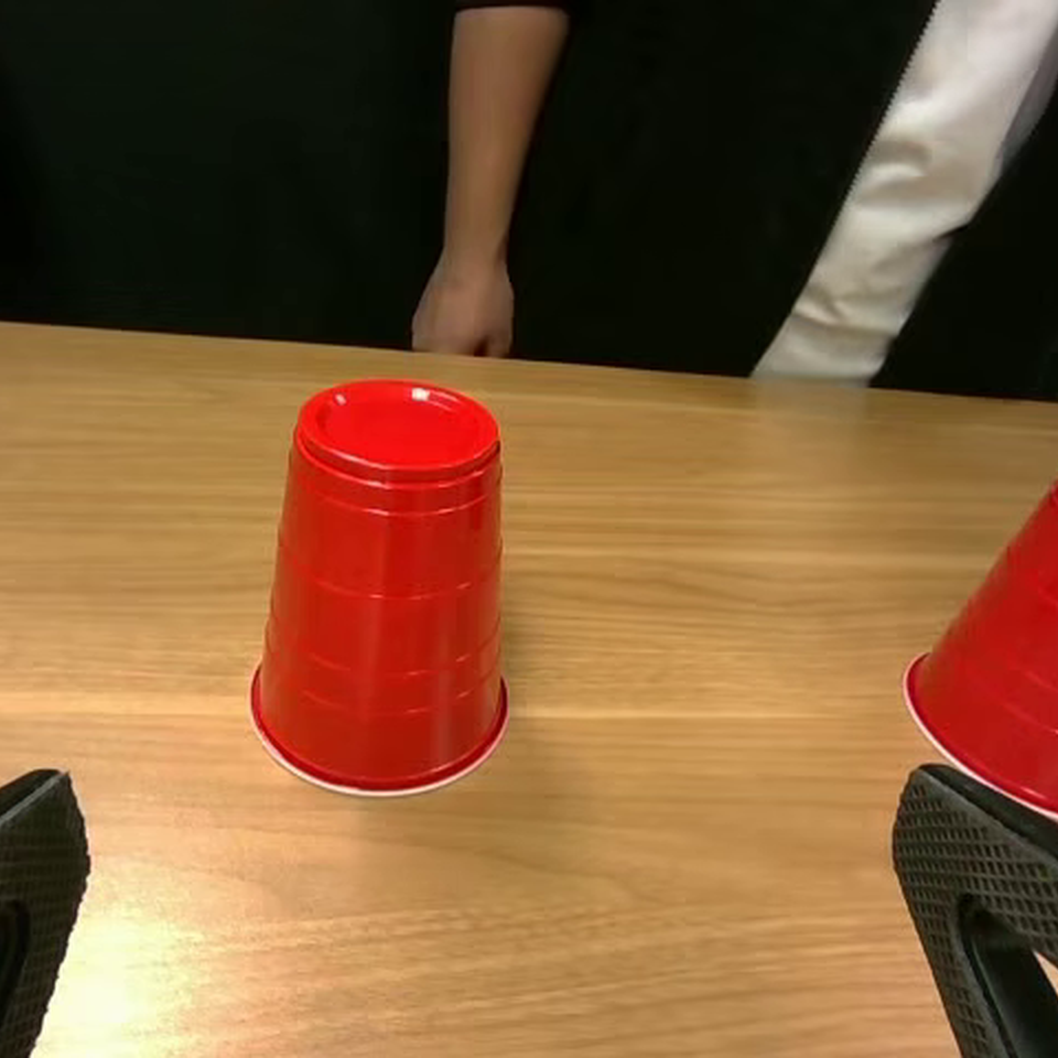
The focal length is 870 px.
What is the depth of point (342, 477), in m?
0.236
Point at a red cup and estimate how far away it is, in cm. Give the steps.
Pixel: (378, 684)
Opposite edges: (379, 382), (379, 792)
Apparent span = 792 - 382 = 410 px
True span ≈ 13.3 cm
Depth = focal length × true span / apparent span = 870 × 13.3 / 410 = 28.2 cm
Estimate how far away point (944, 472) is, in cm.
54.9
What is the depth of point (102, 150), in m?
0.598
